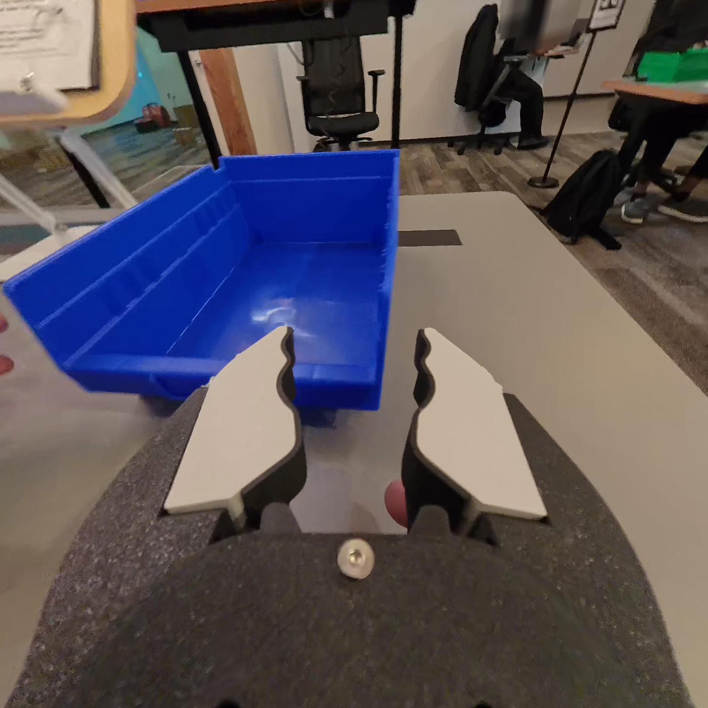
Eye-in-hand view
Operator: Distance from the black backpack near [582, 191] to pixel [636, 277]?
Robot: 61 cm
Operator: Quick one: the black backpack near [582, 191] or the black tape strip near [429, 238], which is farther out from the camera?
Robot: The black backpack, by depth.
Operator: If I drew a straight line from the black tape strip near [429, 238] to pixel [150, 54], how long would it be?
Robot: Around 620 cm.
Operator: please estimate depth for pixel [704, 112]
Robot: Looks like 136 cm.
